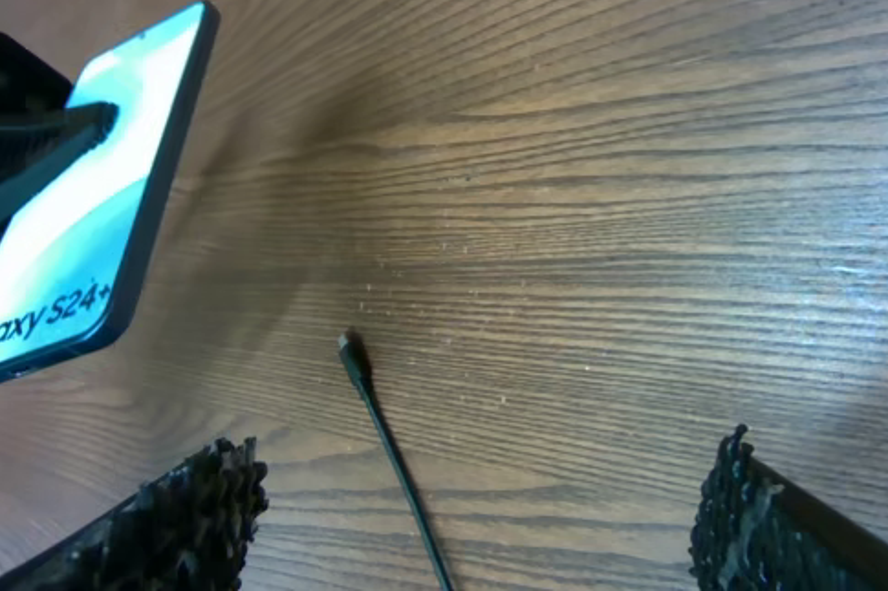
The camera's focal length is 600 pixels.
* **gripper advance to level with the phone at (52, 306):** 0.077 m
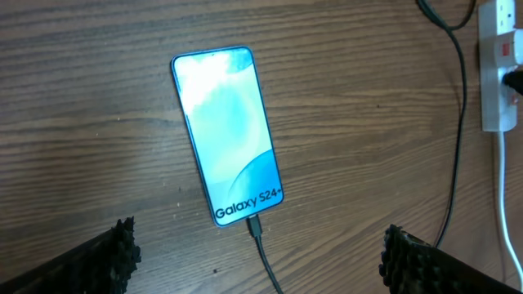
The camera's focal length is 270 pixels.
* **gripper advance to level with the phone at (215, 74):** 0.171 m
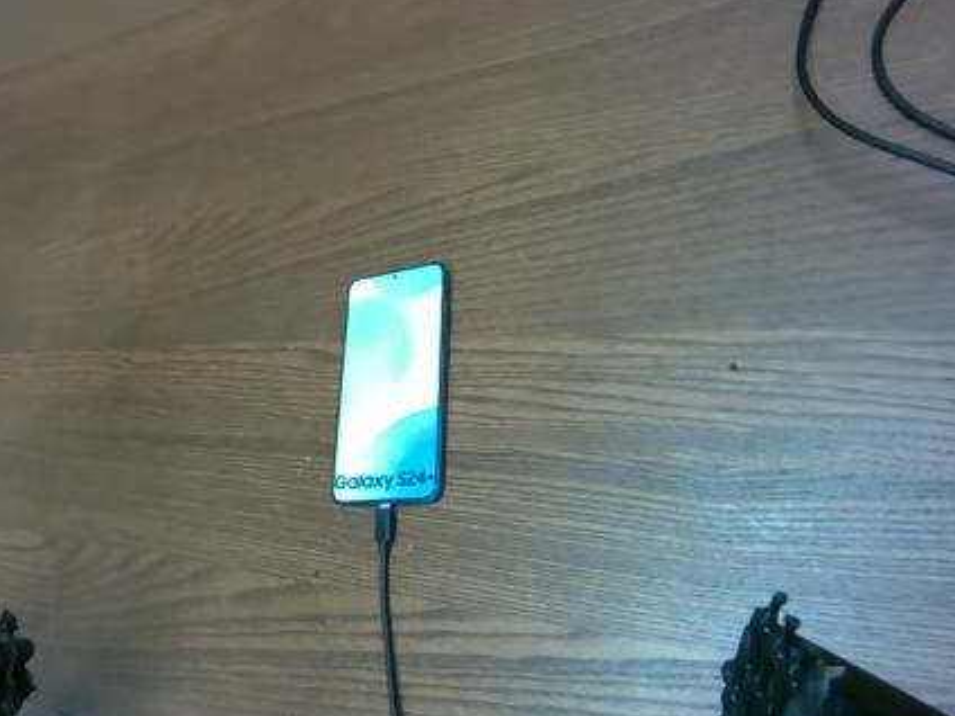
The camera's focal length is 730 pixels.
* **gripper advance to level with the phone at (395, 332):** 0.384 m
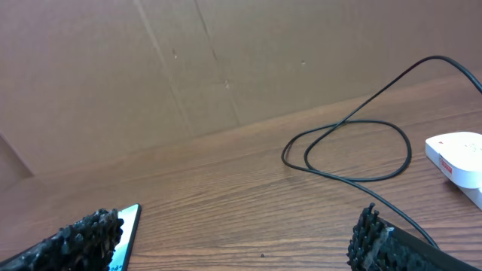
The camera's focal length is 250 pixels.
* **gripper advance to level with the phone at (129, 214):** 0.275 m
